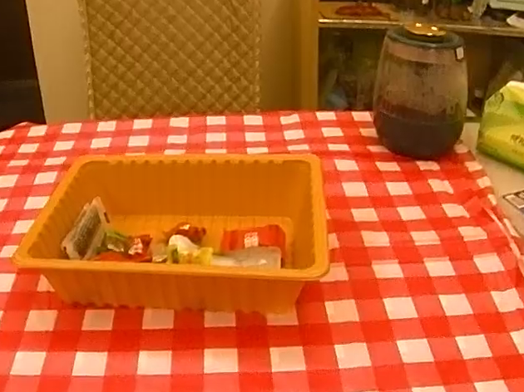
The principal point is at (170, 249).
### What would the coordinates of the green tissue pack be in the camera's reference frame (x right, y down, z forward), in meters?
(0.454, -0.168, 0.733)

